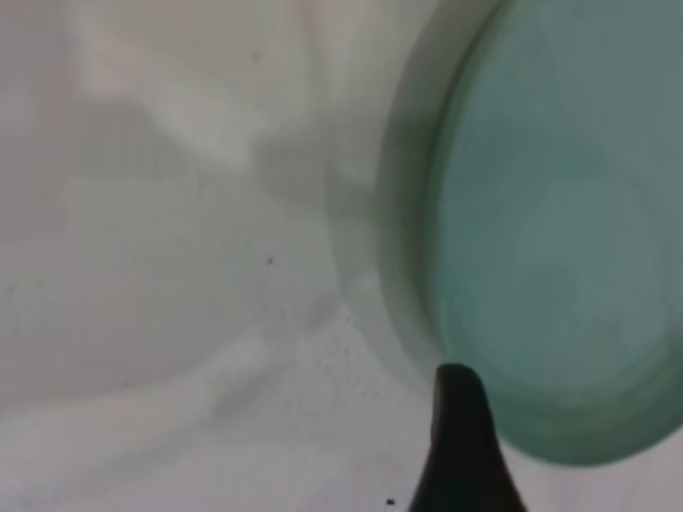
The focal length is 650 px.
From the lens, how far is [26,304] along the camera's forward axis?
157 millimetres

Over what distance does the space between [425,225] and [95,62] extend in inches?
4.08

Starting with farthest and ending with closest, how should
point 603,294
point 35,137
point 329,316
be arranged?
point 603,294 > point 329,316 > point 35,137

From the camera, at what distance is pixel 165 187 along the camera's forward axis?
0.165 metres

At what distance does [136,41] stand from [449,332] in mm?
130

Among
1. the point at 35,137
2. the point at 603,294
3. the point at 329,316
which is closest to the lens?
the point at 35,137

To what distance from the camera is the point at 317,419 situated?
208mm

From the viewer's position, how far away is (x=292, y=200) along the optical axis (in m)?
0.182

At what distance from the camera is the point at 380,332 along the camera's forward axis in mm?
210

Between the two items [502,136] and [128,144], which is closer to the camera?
[128,144]

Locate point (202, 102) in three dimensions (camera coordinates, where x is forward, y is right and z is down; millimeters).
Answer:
(164, -37, -40)

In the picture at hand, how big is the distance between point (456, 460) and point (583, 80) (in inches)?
6.31

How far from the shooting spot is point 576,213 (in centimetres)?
23.2

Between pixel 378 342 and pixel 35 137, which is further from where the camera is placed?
pixel 378 342

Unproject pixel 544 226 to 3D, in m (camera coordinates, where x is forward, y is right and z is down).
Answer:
(0.226, 0.067, -0.013)

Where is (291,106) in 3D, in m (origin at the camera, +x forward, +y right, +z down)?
(0.175, -0.015, -0.042)

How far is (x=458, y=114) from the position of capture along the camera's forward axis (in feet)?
0.646

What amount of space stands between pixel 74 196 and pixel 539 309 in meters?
0.160

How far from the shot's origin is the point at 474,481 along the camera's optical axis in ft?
0.292

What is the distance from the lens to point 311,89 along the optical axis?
0.578 ft

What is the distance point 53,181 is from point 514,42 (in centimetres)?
13.5

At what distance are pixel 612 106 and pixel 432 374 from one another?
11.0 centimetres

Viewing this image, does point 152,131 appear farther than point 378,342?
No
